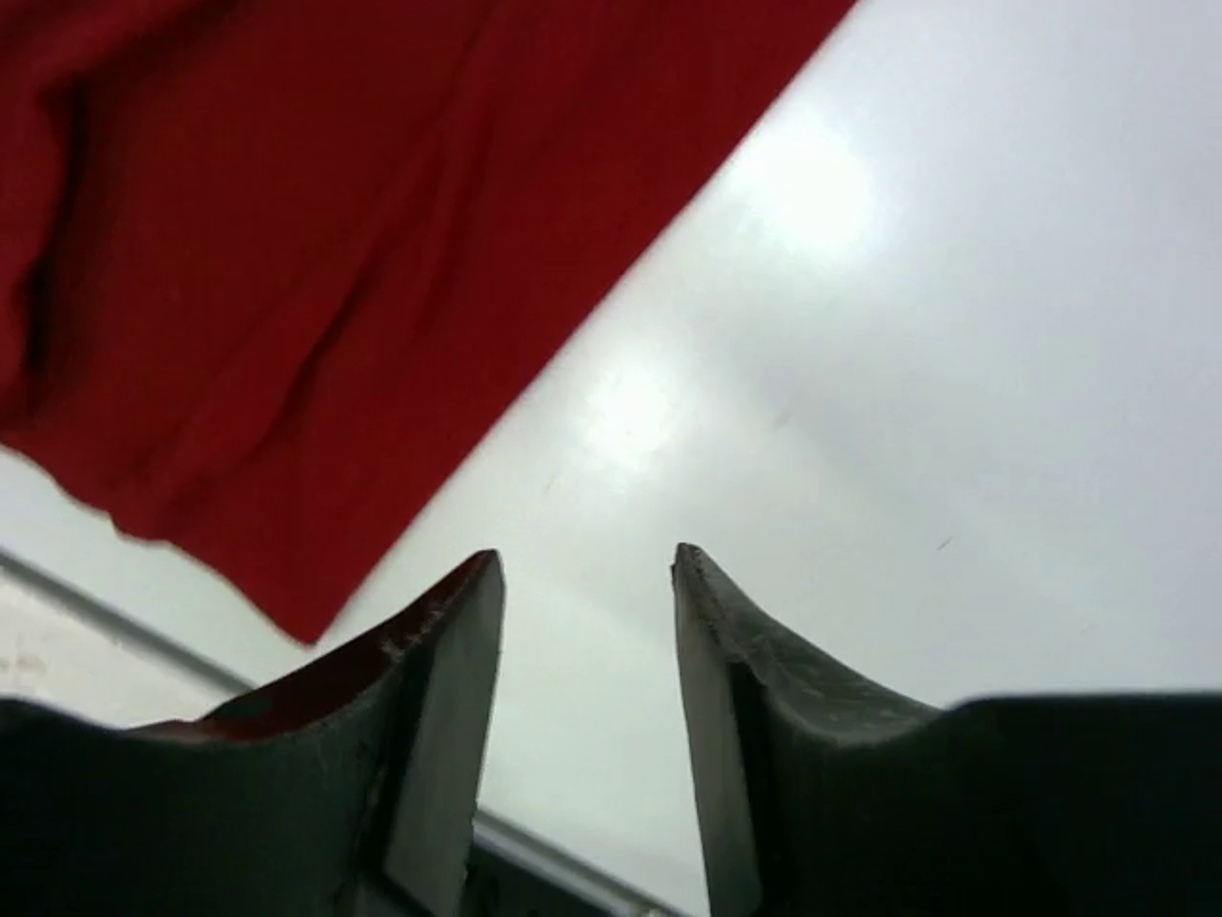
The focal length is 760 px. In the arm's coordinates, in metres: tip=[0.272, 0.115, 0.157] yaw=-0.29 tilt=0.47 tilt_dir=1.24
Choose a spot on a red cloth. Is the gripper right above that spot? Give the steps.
Red cloth: at (308, 230)
Spot straight below the gripper: (593, 375)
Error right in the picture ≈ -0.089 m
Error up in the picture ≈ 0.053 m
Picture right, in the arm's axes = (cos(yaw), sin(yaw)) = (cos(-0.29), sin(-0.29)) = (0.958, -0.286)
Picture up, in the arm's axes = (-sin(yaw), cos(yaw)) = (0.286, 0.958)
Move = error right · picture right + error up · picture up = -0.089 · (0.958, -0.286) + 0.053 · (0.286, 0.958) = (-0.070, 0.076) m
New position = tip + move = (0.272, 0.115) + (-0.070, 0.076) = (0.202, 0.191) m
Length of the move = √((-0.070)² + 0.076²) = 0.103 m
Lined up (within 0.02 m)? 0.103 ≥ 0.02, so no
